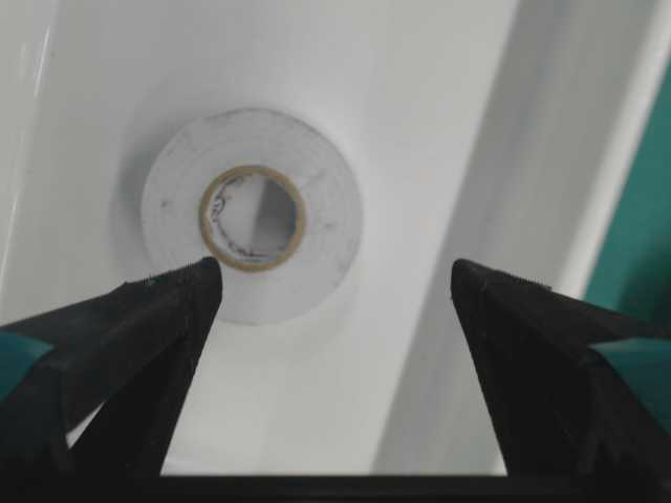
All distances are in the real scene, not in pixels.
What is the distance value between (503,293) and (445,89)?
0.426 feet

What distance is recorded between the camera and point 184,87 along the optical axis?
0.238 metres

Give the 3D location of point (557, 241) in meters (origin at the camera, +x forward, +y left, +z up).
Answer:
(0.215, -0.075, 0.002)

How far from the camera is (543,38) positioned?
9.16 inches

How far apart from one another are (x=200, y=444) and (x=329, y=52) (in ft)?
0.517

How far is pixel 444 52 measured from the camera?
23.4cm

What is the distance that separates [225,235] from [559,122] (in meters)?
0.124

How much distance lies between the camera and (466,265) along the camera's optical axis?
0.150 metres

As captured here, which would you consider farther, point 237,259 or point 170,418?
point 237,259

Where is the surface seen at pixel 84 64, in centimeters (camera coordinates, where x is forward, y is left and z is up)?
(23.7, 8.5, 6.5)

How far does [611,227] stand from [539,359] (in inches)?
5.99

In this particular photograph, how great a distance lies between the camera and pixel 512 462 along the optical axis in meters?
0.133

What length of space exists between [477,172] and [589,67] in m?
0.051

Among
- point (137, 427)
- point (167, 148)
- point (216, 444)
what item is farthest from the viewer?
point (216, 444)

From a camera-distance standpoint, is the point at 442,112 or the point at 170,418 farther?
the point at 442,112

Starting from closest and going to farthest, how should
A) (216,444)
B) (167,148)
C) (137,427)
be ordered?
1. (137,427)
2. (167,148)
3. (216,444)

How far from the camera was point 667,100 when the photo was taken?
230 millimetres

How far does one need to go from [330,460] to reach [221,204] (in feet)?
0.359

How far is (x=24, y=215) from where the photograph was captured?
0.247 meters

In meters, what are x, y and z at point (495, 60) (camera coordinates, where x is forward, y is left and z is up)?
(0.234, -0.060, 0.066)

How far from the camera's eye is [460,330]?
0.253m

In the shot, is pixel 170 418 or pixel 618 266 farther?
pixel 618 266

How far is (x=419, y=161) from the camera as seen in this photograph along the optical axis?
24.1 cm
